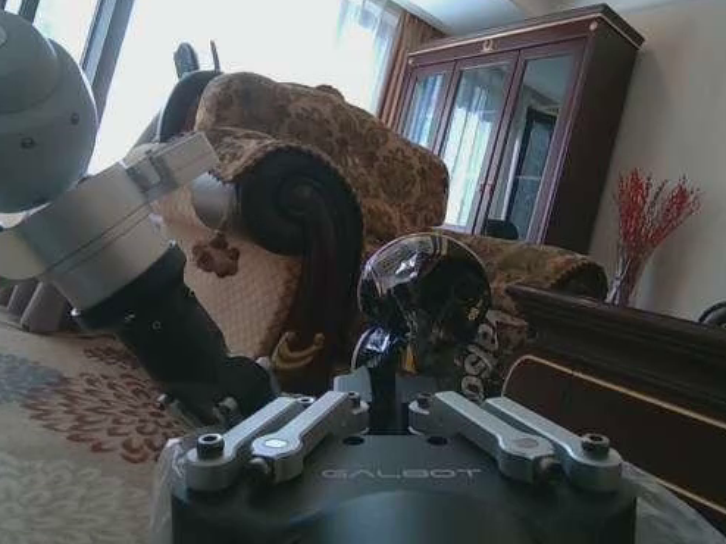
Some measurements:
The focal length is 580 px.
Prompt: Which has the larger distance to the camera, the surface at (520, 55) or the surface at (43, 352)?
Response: the surface at (520, 55)

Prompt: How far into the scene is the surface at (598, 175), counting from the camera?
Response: about 313 centimetres

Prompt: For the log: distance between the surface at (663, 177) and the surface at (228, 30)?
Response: about 266 centimetres

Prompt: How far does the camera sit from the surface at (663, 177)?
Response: about 293 centimetres

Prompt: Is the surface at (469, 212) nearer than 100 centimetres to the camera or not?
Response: no

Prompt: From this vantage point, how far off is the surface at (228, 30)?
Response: about 352 centimetres

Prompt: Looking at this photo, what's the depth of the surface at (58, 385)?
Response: about 137 centimetres

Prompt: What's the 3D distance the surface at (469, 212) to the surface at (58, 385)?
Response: about 257 centimetres

